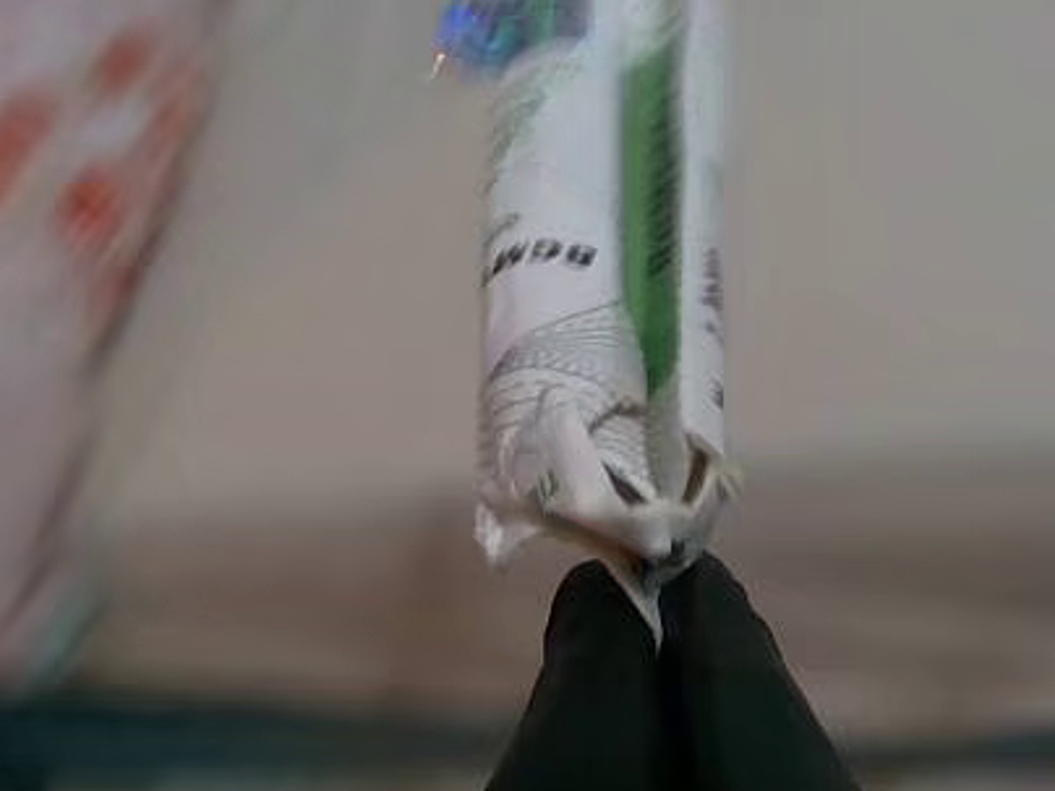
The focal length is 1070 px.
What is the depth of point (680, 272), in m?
0.120
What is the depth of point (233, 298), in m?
0.517
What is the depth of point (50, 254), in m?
0.448
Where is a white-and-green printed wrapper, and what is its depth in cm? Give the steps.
Pixel: (604, 293)
Endpoints: (487, 235), (717, 240)
Apparent size = sqrt((717 - 487)^2 + (240 - 235)^2) = 230 px
True size: about 2.9 cm
Depth = focal length * true size / apparent size = 1070 * 2.9 / 230 = 13.5 cm
